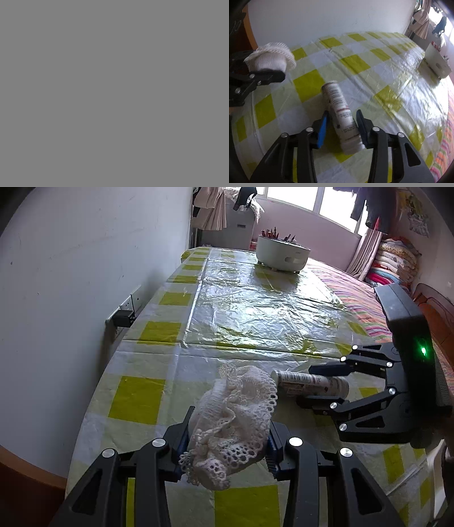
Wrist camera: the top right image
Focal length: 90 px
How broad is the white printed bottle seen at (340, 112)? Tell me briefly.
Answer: 1.0 inches, roughly.
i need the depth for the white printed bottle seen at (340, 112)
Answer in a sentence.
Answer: The depth is 3.7 inches.
